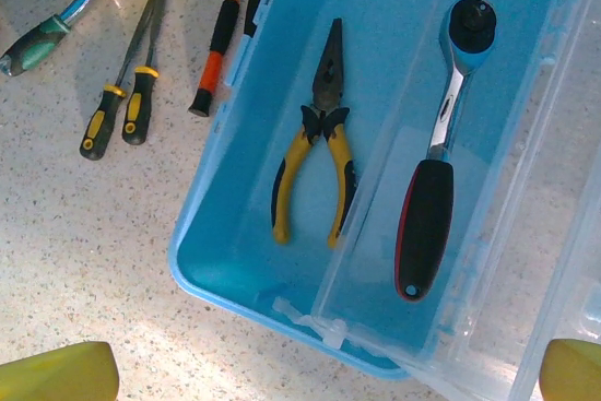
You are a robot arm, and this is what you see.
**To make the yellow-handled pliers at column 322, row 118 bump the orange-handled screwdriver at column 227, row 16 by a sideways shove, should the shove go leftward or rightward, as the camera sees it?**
leftward

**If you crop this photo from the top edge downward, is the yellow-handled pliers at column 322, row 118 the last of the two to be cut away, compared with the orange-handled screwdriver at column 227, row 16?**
yes

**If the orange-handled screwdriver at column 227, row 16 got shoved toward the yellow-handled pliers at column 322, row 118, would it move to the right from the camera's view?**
yes

